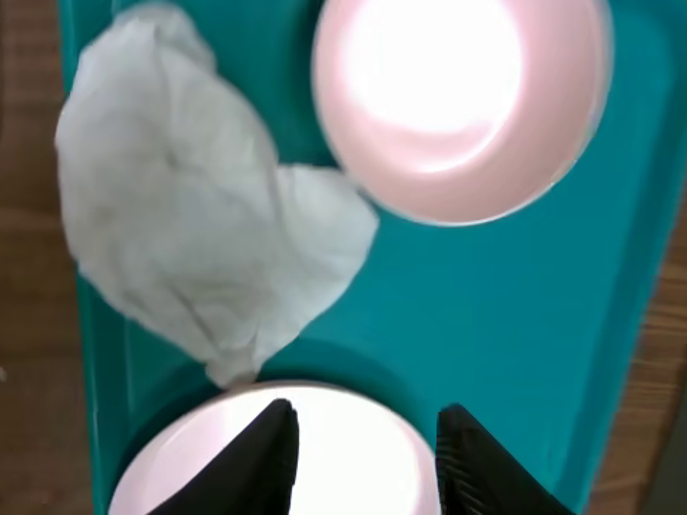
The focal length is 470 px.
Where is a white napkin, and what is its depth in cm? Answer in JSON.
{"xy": [219, 238], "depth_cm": 21.0}
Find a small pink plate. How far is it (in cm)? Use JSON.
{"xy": [461, 83], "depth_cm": 21.9}
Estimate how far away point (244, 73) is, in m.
0.207
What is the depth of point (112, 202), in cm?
19.5
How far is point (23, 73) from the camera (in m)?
0.193
